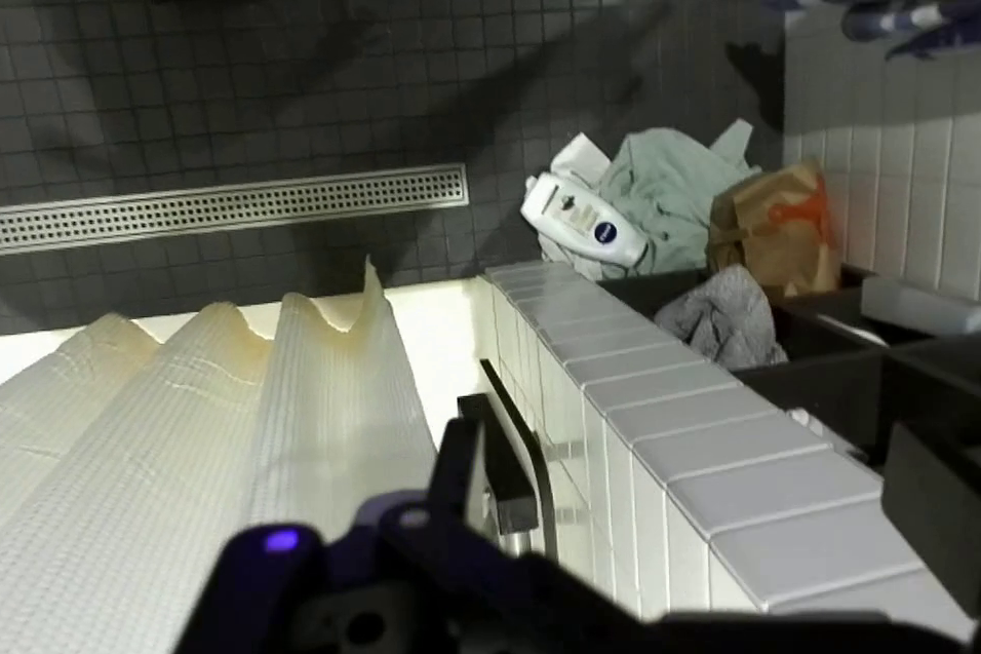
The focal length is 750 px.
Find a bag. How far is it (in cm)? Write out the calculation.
Pixel: (773, 237)
Edges: (707, 250), (828, 223)
Apparent size = sqrt((828 - 707)^2 + (250 - 223)^2) = 124 px
True size: about 23.0 cm
Distance = focal length * true size / apparent size = 750 * 23.0 / 124 = 139.1 cm
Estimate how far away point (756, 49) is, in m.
1.527
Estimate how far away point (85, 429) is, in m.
0.872
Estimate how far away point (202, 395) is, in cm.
98.9
